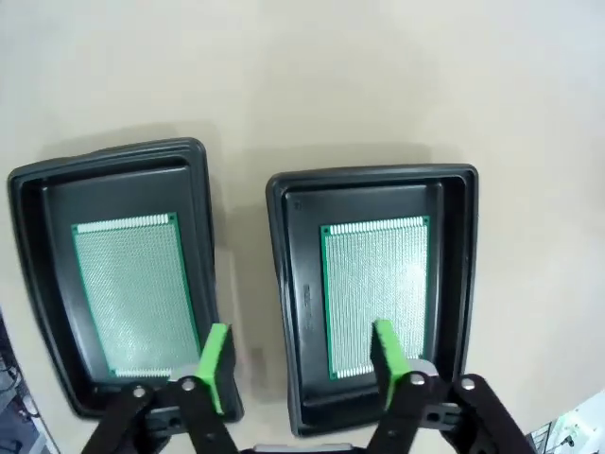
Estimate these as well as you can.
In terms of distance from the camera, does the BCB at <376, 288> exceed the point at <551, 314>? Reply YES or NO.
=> NO.
